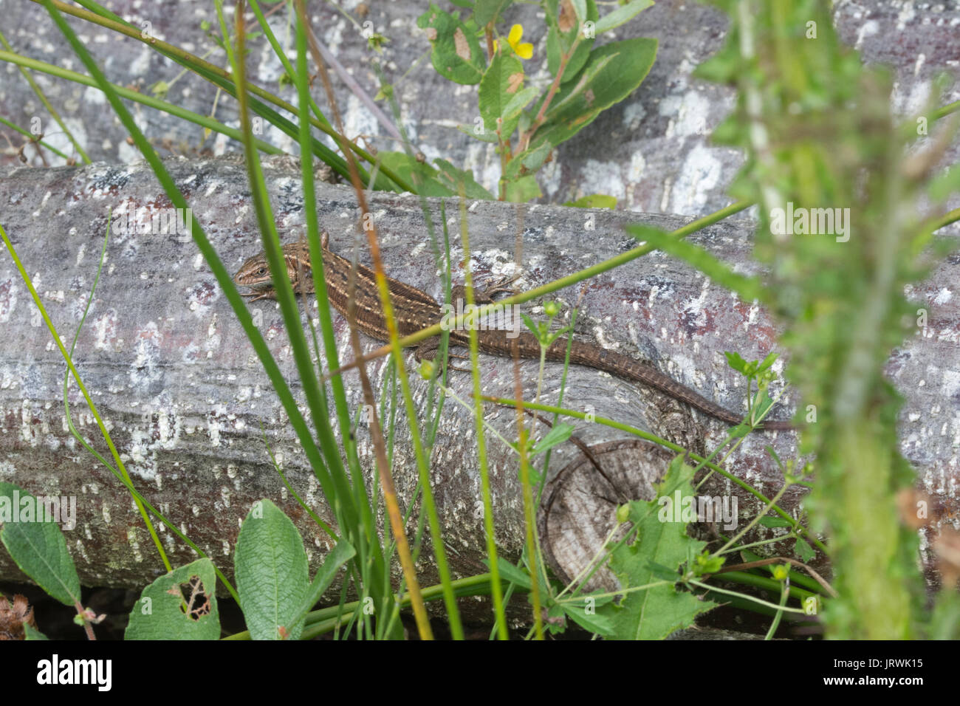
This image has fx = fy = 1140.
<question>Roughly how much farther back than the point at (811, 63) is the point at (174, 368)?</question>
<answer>Approx. 13.2 cm.</answer>
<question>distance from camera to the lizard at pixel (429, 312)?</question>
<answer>Approx. 25.8 cm.</answer>
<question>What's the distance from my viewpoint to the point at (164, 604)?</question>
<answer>Approx. 15.9 cm.</answer>
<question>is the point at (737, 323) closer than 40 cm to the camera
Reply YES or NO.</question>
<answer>YES.</answer>
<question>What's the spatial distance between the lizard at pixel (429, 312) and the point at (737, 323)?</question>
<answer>Approx. 7.4 cm.</answer>
